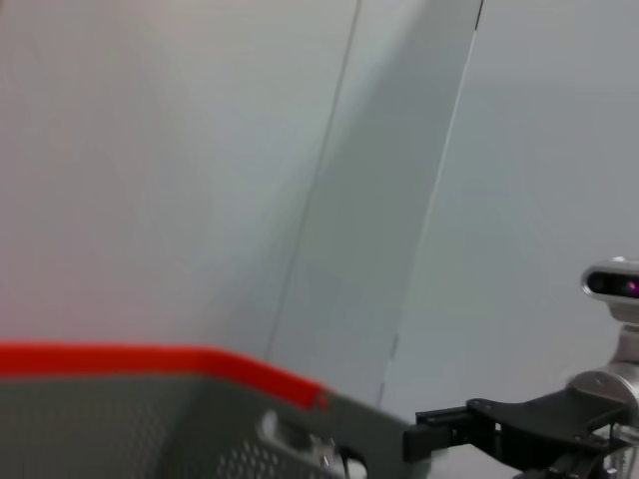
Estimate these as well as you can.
Given 70 cm, is the spot at (x=490, y=322) nearer the camera than that? Answer in JSON. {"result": false}
Could you estimate how far the spot at (x=92, y=385) is from the camera (centimetres)? Answer in JSON. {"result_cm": 47.3}
Out of the spot at (x=498, y=278) and the spot at (x=265, y=74), which one is the farther away? Answer in JSON. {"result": "spot at (x=498, y=278)"}
Check which of the spot at (x=43, y=361) and the spot at (x=266, y=88) is farther from the camera. Answer in JSON. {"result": "spot at (x=266, y=88)"}
Distance of the spot at (x=551, y=144) from the lens (centimetres)? Answer in JSON. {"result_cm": 94.3}
